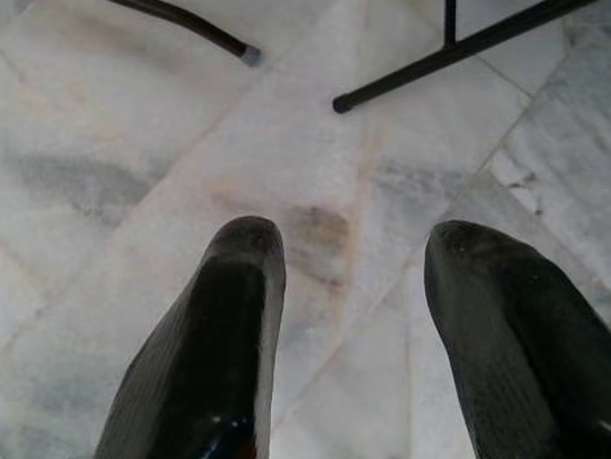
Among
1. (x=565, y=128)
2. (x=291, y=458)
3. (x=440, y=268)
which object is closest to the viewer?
(x=440, y=268)

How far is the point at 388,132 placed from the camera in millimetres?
759

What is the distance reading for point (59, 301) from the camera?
66.8cm

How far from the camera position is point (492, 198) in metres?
0.758

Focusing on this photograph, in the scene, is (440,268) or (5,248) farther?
(5,248)

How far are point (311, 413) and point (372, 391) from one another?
0.269 ft

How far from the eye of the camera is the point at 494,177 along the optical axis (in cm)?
76.4

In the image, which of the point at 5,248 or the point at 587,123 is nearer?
the point at 5,248

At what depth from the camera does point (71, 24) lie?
740 mm

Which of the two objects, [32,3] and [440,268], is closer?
[440,268]

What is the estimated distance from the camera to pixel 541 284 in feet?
0.233

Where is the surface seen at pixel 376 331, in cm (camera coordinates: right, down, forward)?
(9.1, 13.3, 70.8)

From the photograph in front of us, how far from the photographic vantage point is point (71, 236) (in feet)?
2.247

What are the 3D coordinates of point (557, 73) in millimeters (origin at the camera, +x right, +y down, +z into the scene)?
(374, -232, 808)

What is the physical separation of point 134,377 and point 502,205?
755 millimetres

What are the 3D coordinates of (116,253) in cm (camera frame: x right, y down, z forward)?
(-24.8, 3.2, 68.7)

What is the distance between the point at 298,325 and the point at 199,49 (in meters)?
0.411

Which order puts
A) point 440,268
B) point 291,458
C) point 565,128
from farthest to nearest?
point 565,128 > point 291,458 > point 440,268

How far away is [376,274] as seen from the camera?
0.722m

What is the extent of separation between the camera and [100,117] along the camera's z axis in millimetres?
718

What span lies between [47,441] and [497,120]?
0.733 m

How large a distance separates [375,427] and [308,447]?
87 millimetres

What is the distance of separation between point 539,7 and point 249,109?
1.267ft
